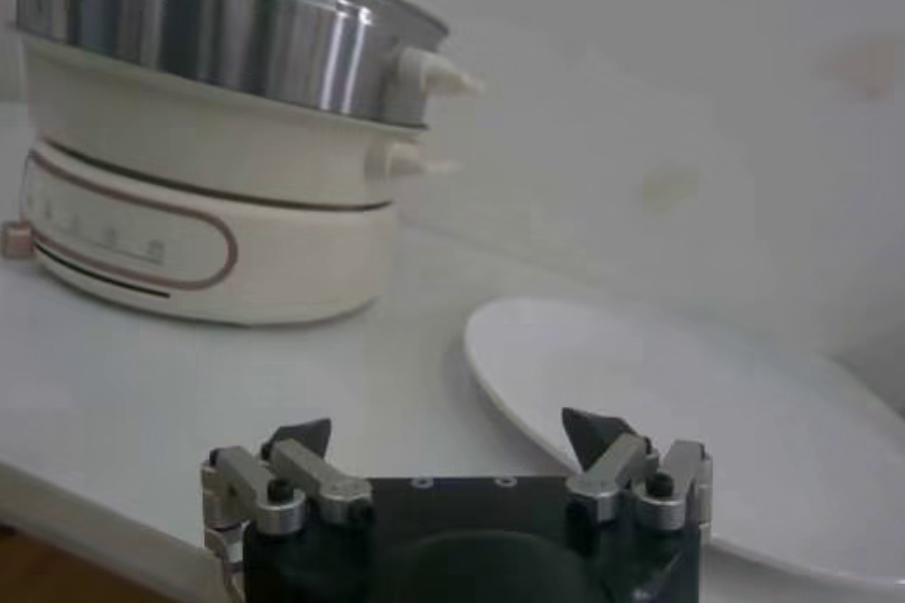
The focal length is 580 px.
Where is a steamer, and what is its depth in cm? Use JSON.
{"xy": [210, 135], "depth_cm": 32.4}
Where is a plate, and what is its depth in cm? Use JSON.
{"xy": [682, 415], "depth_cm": 42.2}
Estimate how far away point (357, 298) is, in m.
0.436
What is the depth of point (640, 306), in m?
0.694
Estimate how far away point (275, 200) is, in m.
0.354
